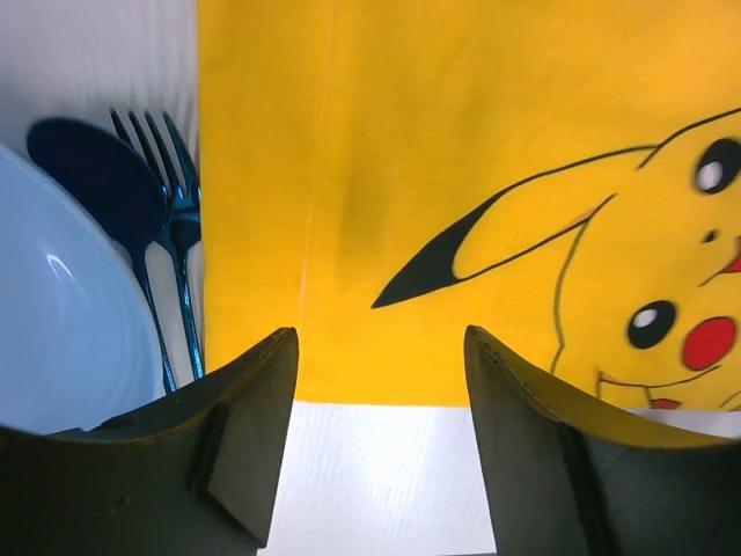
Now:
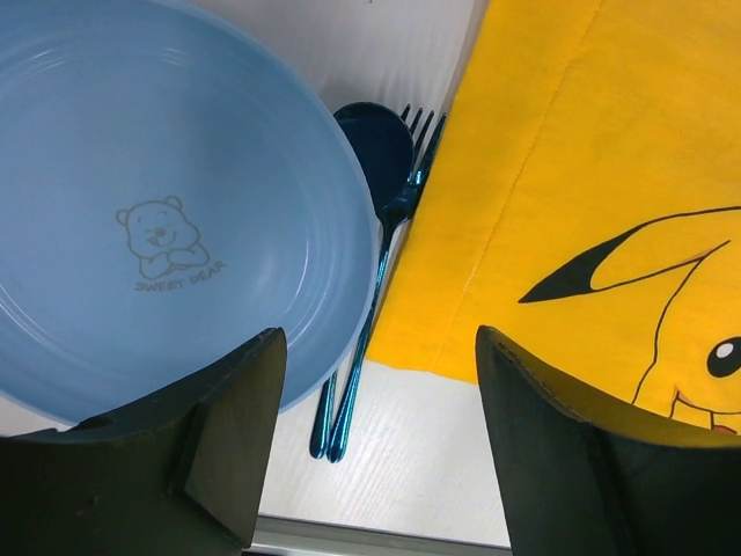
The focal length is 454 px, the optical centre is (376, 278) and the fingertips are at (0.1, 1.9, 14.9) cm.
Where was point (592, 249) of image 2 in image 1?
[444, 232]
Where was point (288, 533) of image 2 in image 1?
out of view
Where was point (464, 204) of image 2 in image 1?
[260, 207]
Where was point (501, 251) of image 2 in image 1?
[330, 254]
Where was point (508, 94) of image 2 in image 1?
[266, 61]
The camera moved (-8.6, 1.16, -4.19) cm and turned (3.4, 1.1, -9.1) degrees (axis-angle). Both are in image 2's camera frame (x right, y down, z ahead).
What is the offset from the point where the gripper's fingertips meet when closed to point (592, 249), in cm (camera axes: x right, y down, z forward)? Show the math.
In image 1: (444, 232)
Lens distortion: small
Without the rotation = (444, 232) rotated by (-3.4, -1.1, 9.1) degrees = (439, 270)
Shift in x = 439 - 592 = -153 px
Pixels from centre = 439 - 376 = 63 px
Depth = (focal length · move right - pixels from centre · move ahead) / shift = (454 · (-8.6) - 63 · (-4.19)) / (-153) = (-3904.4 - (-263.97)) / (-153) = -3640.43 / (-153) = 23.8 cm
Right of the camera = (x - centre x) · depth / focal length = (592 - 376) · 23.8 / 454 = 11.3 cm
Down from the camera = (y - centre y) · depth / focal length = (249 - 278) · 23.8 / 454 = -1.5 cm
From the fingertips = (right, down, depth) - fingertips = (11.3, -1.5, 23.8) - (0.1, 1.9, 14.9) = (11.2, -3.4, 8.9) cm
Between the fingers? no
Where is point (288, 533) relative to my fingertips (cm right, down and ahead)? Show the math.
In image 1: out of view, so can't triangulate
Depth by eye ≈ 31.0 cm
Right of the camera ≈ -6.1 cm
Down from the camera ≈ 17.6 cm
From the fingertips = (right, down, depth) - fingertips = (-6.1, 17.6, 31.0) - (0.1, 1.9, 14.9) = (-6.2, 15.7, 16.1) cm
Between the fingers? no
